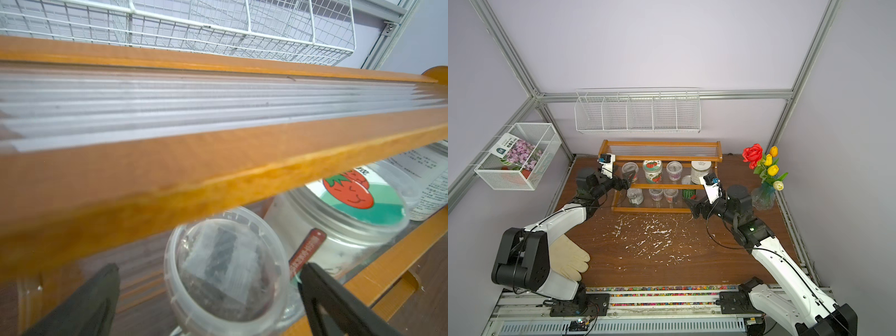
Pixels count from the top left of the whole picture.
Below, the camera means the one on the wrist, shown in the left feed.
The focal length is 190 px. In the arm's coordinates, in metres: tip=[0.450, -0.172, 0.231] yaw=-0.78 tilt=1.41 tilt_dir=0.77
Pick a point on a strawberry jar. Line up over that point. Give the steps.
Strawberry jar: pixel (350, 209)
Where the gripper would land: (207, 274)
Offset right in the image ≈ 0.085 m
Offset up in the image ≈ 0.032 m
Image right, in the arm's axes = (cos(yaw), sin(yaw)) = (cos(-0.78), sin(-0.78)) = (0.711, -0.703)
Image up, in the arm's axes = (-sin(yaw), cos(yaw)) = (0.703, 0.711)
Move = offset right * image right + offset up * image up = 0.085 * (0.711, -0.703) + 0.032 * (0.703, 0.711) = (0.083, -0.037) m
Goal = tip + move = (0.450, -0.172) + (0.083, -0.037) = (0.533, -0.209) m
Distance to move = sqrt(0.083^2 + (-0.037)^2) = 0.091 m
Lined up before moving (within 0.02 m)? 0.091 >= 0.02, so no
